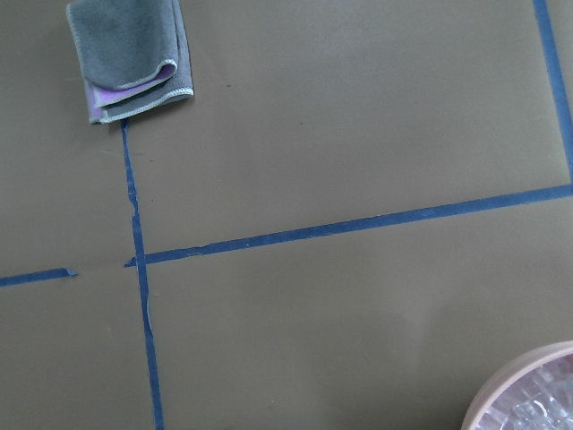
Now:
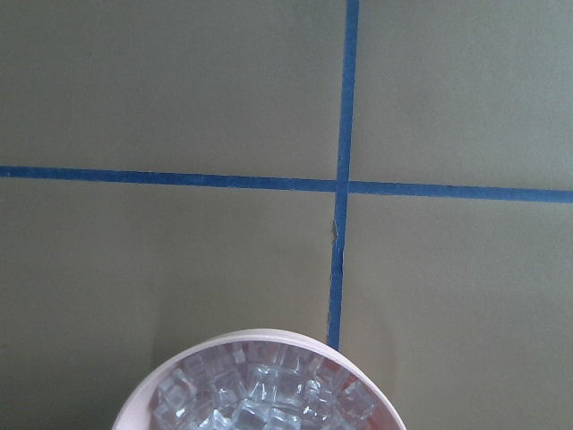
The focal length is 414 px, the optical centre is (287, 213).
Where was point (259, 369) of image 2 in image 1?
out of view
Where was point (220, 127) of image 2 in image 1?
[439, 159]
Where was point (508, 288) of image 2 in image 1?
out of view
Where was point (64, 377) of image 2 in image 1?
out of view
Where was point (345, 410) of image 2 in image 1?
out of view
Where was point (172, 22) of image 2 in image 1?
[371, 78]
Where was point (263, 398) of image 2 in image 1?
out of view
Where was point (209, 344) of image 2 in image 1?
[546, 361]
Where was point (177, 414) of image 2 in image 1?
out of view
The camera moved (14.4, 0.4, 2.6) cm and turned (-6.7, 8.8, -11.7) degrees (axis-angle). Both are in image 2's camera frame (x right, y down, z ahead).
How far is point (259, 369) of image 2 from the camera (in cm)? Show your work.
Same point in image 1: out of view, so can't triangulate
Depth ~ 28.4 cm
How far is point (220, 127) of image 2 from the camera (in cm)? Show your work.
Same point in image 1: (439, 159)
Lens distortion: small
Without the rotation = (439, 159) rotated by (6.7, -8.8, 11.7) degrees = (385, 138)
Disparity in x = 385 - 220 = 165 px
Pixels from centre = 385 - 287 = 98 px
Depth = (focal length * move right - pixels from centre * move ahead) / disparity = (414 * 14.4 - 98 * 2.6) / 165 = (5961.6 - 254.8) / 165 = 5706.8 / 165 = 34.6 cm
